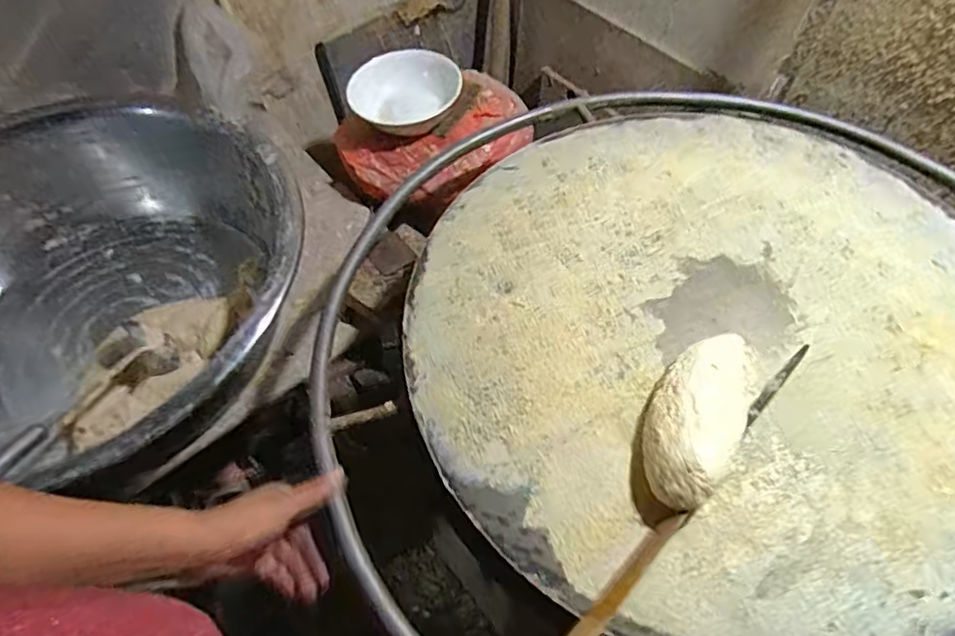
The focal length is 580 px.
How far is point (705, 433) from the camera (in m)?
0.479
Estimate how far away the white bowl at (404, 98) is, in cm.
96.4
